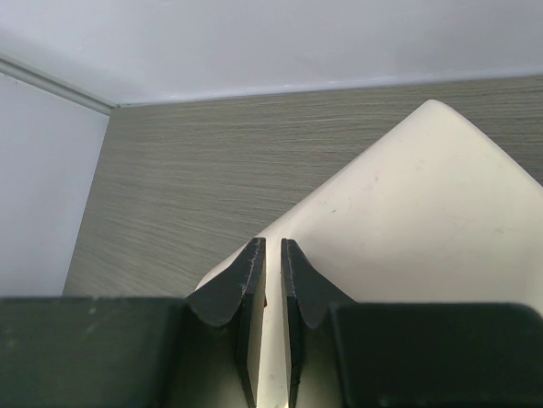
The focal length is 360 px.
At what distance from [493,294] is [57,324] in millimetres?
166

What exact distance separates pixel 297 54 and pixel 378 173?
0.279 metres

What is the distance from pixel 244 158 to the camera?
0.521 m

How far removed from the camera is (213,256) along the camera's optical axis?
20.59 inches

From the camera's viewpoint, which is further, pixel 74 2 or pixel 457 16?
pixel 74 2

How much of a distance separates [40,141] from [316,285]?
0.826 metres

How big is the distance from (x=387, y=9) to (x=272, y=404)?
0.999 feet

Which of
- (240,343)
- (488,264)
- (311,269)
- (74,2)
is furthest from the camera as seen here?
(74,2)

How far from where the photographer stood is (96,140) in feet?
2.713

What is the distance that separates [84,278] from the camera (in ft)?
2.427

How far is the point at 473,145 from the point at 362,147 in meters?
0.238

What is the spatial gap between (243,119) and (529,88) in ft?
1.159

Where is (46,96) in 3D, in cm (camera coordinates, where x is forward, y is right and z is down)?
(74.2, -46.3, -22.1)

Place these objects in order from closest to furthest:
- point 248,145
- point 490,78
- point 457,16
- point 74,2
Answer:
point 457,16, point 490,78, point 74,2, point 248,145

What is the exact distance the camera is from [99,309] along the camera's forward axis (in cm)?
3.5

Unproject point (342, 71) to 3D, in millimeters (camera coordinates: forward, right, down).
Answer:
(418, 83, -155)

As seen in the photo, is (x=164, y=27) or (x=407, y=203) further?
(x=164, y=27)

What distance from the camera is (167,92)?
2.111 ft

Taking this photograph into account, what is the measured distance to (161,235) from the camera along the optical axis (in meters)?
0.606

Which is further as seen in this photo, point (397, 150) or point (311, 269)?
point (397, 150)

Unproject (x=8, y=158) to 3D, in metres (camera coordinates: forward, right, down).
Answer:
(0.708, -0.515, -0.088)

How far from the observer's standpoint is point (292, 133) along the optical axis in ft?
1.563

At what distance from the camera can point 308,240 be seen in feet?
0.541
